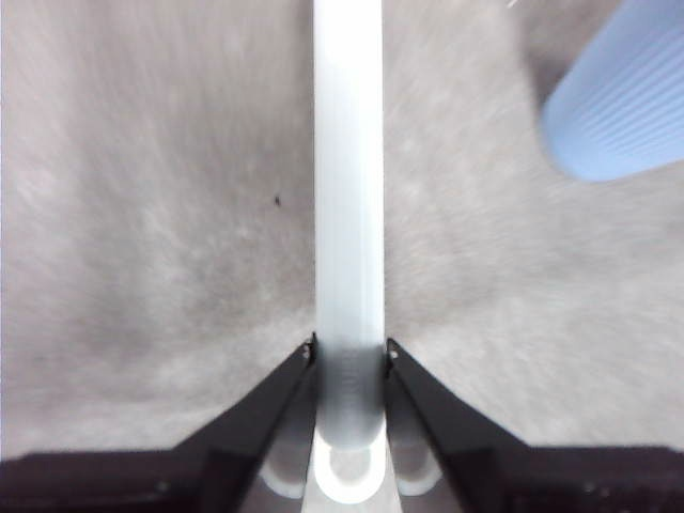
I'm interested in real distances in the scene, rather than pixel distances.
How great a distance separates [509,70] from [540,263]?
10.2 cm

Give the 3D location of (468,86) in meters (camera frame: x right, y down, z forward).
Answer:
(0.060, -0.087, 0.247)

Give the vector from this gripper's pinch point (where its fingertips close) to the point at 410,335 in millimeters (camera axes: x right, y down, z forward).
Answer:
(27, 8, 86)

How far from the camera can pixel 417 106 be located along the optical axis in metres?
0.241

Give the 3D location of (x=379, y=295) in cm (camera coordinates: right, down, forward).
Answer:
(0.7, 0.9, 11.9)

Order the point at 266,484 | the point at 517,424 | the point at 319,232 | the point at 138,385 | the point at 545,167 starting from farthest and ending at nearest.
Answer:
the point at 545,167, the point at 517,424, the point at 138,385, the point at 319,232, the point at 266,484

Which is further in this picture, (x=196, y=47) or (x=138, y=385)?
(x=196, y=47)

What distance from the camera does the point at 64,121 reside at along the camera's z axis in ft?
0.700

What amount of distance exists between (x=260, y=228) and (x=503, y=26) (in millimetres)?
168

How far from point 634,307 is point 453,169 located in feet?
0.365

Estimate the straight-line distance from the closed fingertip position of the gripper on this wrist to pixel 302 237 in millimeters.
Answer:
94

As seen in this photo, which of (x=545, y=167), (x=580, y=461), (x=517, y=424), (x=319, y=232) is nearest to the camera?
(x=580, y=461)

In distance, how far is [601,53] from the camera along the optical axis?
0.194m

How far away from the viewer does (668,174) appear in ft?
0.839

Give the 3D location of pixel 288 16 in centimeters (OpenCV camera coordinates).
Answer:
(-3.0, -11.7, 23.7)

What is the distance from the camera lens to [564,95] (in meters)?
0.226

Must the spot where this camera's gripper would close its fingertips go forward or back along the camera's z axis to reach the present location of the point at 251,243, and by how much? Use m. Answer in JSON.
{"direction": "forward", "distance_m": 0.081}

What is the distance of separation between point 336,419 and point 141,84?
180 mm

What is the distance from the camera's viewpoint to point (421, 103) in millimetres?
242

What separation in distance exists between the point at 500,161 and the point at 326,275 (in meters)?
0.156

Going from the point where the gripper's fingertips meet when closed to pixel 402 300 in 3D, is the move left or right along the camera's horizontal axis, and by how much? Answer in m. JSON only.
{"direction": "right", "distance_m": 0.024}

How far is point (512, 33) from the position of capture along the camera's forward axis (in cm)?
25.7

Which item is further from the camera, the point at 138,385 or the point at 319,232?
the point at 138,385

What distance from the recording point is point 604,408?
0.744 feet

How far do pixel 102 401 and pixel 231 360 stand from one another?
5.2 cm

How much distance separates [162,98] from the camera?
0.725ft
